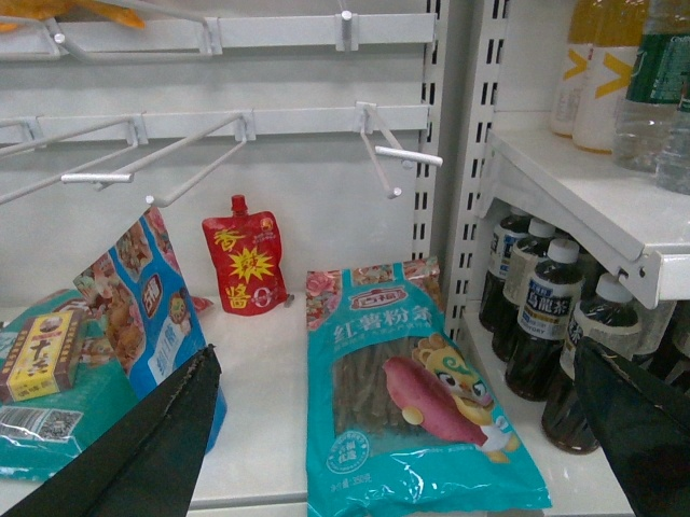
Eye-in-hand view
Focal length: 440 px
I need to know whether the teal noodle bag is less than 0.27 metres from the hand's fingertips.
nope
